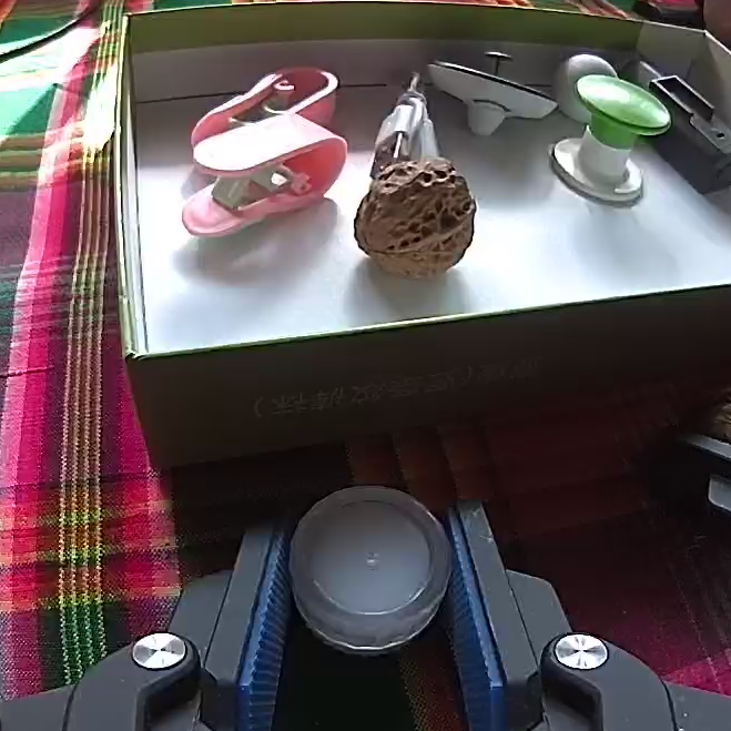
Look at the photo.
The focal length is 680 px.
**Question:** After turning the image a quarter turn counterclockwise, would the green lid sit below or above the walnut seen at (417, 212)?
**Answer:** Above

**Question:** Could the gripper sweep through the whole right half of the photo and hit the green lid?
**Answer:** Yes

